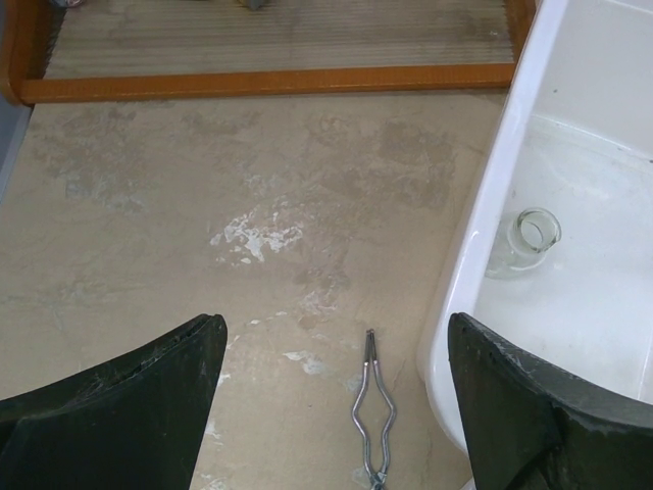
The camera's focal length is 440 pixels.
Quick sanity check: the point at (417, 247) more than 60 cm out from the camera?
no
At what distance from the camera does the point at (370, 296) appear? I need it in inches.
14.6 in
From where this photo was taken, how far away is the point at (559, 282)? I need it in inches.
14.5 in
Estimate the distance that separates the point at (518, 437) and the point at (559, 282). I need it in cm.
33.2 cm
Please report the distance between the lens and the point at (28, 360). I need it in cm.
36.5 cm
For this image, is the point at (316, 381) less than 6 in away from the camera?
no
